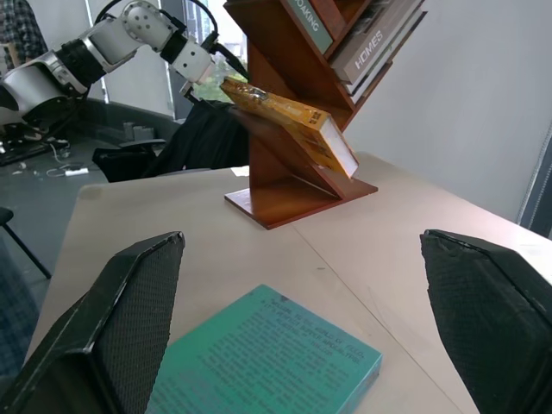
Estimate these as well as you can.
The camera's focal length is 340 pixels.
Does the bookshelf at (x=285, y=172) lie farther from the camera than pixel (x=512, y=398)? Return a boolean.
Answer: True
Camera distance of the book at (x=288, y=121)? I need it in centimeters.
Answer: 52 cm.
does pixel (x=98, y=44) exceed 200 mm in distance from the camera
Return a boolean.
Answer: True
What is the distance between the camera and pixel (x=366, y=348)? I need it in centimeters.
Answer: 32 cm.
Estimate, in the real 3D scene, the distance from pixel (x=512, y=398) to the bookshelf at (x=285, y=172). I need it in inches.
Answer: 28 in.
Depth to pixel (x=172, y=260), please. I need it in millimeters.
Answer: 93 mm.
